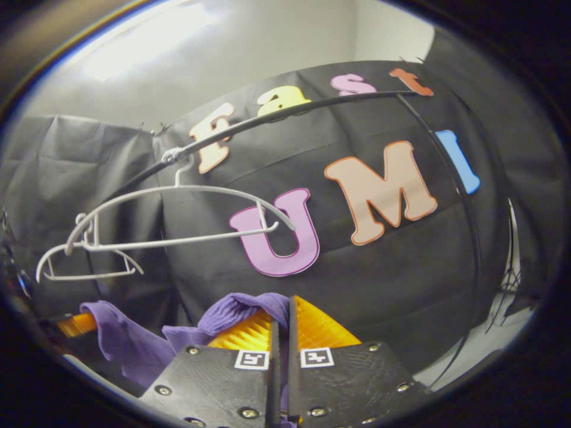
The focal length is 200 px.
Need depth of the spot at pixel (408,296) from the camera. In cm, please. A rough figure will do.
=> around 46 centimeters
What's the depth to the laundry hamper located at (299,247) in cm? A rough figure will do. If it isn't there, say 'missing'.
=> missing
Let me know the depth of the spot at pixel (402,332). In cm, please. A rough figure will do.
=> around 44 centimeters
